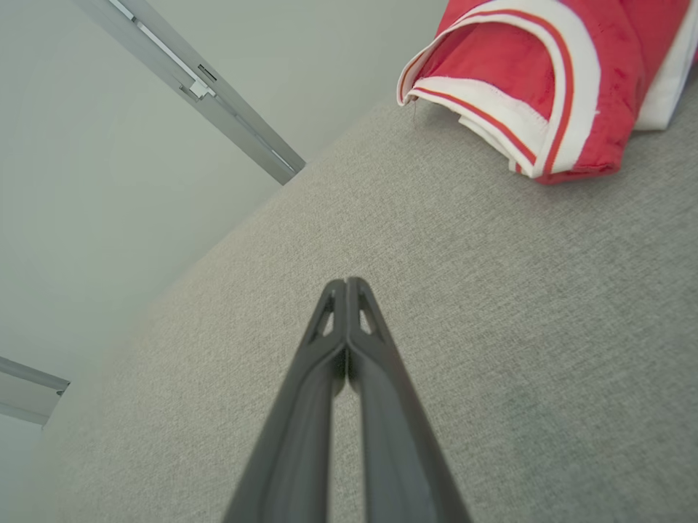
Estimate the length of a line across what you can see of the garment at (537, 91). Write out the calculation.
True size ~ 16.1 cm
Opposite edges: (398, 91), (680, 91)
Size in pixels = 680 - 398 = 282 px
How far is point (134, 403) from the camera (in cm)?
35.8
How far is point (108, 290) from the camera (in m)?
0.806
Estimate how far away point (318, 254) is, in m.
0.278
